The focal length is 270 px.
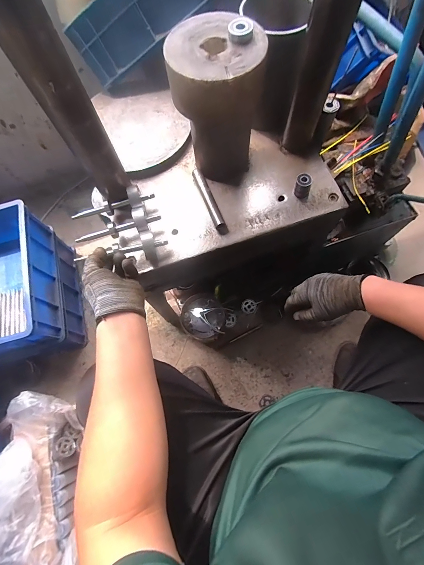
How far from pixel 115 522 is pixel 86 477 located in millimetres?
56

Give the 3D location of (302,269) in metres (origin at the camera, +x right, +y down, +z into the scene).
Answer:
(0.308, -0.043, 0.929)

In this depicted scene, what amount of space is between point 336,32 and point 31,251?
2.645 ft

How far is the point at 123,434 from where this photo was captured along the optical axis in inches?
13.04

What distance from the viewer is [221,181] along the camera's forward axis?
57.3cm

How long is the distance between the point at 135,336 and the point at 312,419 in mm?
263

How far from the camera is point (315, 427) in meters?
0.354

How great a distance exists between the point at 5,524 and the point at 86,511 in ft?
1.851

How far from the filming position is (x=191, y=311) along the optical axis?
0.780 m

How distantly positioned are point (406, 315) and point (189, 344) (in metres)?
0.625

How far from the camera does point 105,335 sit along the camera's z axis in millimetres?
366

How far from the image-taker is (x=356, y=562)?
0.194m

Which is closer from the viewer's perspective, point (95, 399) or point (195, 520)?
point (95, 399)

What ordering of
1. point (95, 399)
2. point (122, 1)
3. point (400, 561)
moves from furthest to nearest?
point (122, 1) → point (95, 399) → point (400, 561)

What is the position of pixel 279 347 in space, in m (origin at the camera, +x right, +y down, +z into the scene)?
(0.217, 0.207, 0.875)

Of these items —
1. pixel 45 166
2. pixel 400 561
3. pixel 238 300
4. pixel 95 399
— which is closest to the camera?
pixel 400 561

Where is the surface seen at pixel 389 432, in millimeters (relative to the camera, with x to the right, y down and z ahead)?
(221, 186, 340)

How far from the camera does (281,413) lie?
412 mm

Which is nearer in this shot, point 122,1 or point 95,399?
point 95,399

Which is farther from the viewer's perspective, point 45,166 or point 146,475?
point 45,166

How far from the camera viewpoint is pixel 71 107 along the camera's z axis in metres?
0.379

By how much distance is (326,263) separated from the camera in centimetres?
92.5

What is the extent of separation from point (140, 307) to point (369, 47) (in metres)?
0.767
